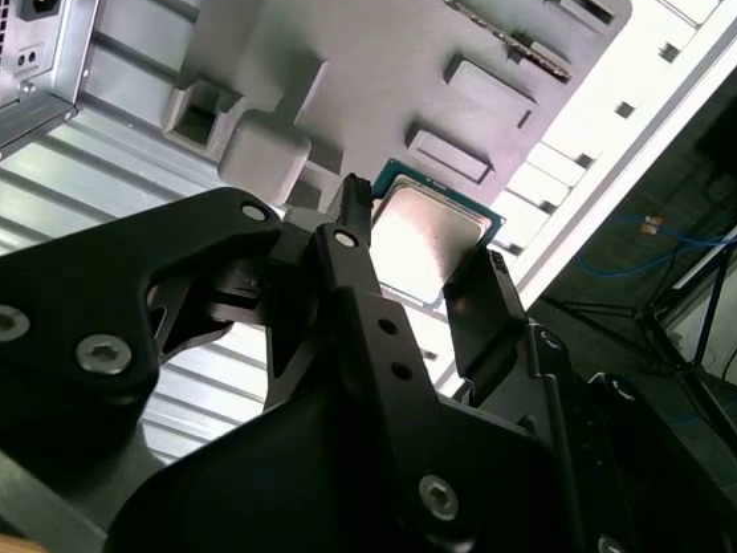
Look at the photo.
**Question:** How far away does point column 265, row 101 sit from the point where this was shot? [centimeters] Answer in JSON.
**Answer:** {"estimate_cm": 32.7}

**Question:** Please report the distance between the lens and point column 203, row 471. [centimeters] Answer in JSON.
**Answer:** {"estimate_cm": 6.1}

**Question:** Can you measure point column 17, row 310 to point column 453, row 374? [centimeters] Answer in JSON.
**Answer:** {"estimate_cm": 42.2}

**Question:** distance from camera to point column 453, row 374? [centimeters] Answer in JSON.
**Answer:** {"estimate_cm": 46.2}

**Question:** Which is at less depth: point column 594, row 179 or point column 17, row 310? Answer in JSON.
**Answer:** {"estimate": "point column 17, row 310"}

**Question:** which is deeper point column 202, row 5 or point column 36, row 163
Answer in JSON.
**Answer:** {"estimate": "point column 36, row 163"}

